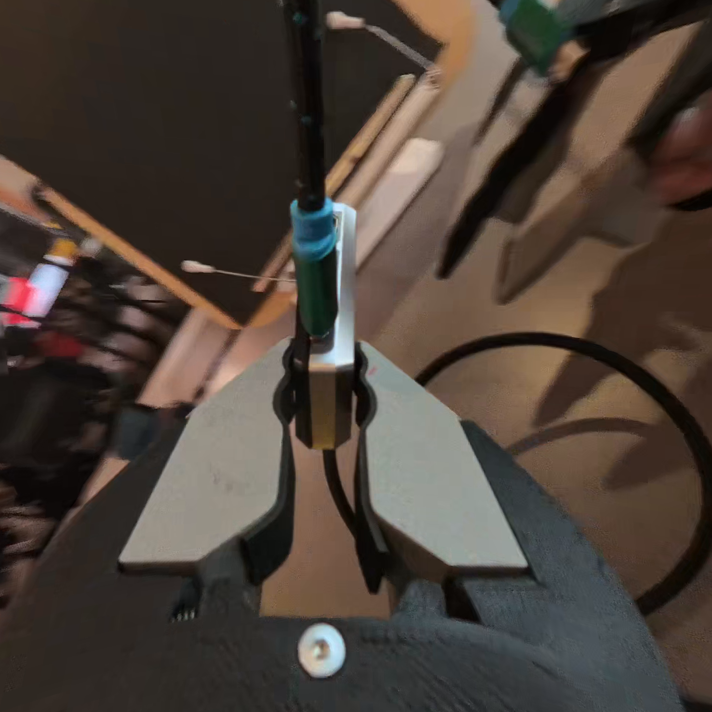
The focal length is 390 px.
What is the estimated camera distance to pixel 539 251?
165 millimetres

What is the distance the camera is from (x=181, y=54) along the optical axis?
1.016 ft

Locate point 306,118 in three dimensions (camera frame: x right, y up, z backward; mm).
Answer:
(-10, 43, -74)

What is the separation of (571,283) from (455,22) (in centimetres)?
23.5

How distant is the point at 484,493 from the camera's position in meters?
0.077

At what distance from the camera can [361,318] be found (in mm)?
403

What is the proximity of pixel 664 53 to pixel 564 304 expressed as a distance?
0.522ft

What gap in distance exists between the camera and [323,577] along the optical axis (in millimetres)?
308

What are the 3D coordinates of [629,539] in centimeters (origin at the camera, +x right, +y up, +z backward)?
(14.4, -9.9, -21.3)

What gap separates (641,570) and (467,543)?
0.667 ft

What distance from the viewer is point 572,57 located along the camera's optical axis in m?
0.180

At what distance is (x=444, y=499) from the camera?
7.5 cm

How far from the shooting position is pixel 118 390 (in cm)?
258.3

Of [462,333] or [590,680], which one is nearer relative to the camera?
[590,680]

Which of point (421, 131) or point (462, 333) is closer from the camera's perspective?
point (462, 333)

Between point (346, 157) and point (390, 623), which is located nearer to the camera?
point (390, 623)

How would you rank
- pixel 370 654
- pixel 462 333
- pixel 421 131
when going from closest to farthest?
pixel 370 654 → pixel 462 333 → pixel 421 131

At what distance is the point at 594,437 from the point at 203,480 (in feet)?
0.793

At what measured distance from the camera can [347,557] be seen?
0.992 ft

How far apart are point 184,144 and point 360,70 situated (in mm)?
155

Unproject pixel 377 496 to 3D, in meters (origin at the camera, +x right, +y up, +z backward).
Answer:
(0.004, -0.028, -0.074)

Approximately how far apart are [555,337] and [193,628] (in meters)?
0.285

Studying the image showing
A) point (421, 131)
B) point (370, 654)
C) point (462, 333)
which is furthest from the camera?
point (421, 131)
